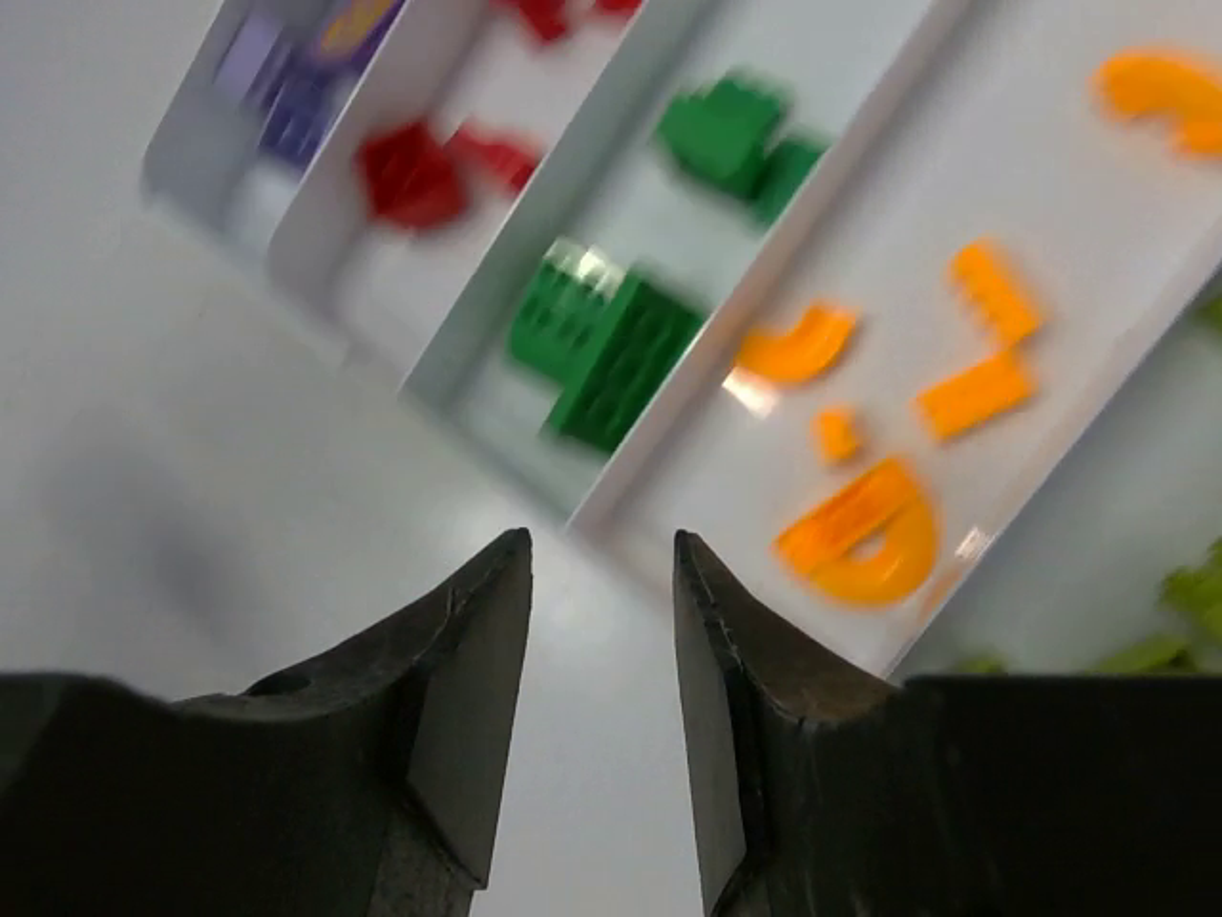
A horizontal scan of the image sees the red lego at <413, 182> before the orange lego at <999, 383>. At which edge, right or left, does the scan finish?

right

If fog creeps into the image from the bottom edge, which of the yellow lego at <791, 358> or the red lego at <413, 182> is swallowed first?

the yellow lego

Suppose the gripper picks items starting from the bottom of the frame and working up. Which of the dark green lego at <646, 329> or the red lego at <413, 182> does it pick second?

the red lego

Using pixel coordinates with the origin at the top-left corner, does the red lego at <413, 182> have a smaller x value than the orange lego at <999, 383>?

yes

